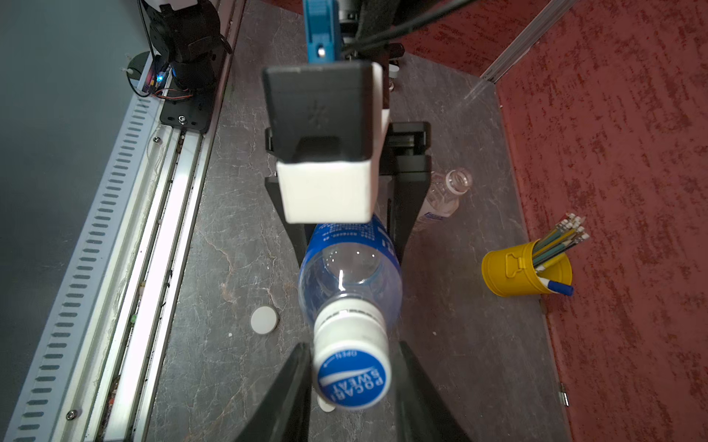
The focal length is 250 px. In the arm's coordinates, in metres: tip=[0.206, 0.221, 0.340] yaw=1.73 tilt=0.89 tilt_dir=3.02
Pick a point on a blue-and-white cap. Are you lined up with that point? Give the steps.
Blue-and-white cap: pixel (352, 379)
Spot straight below the gripper: (351, 357)
Gap right in the image ≈ -0.003 m
Gap up in the image ≈ -0.005 m
Image right, in the arm's axes = (cos(yaw), sin(yaw)) = (cos(1.73), sin(1.73)) = (-0.159, 0.987)
Image up, in the arm's axes = (-sin(yaw), cos(yaw)) = (-0.987, -0.159)
Move = gap right · image right + gap up · image up = -0.003 · (-0.159, 0.987) + (-0.005) · (-0.987, -0.159) = (0.005, -0.002) m
New position = tip + move = (0.206, 0.221) + (0.005, -0.002) = (0.211, 0.219) m
Length of the move = √(0.005² + (-0.002)²) = 0.005 m
Lined up (within 0.02 m)? 0.005 < 0.02, so yes
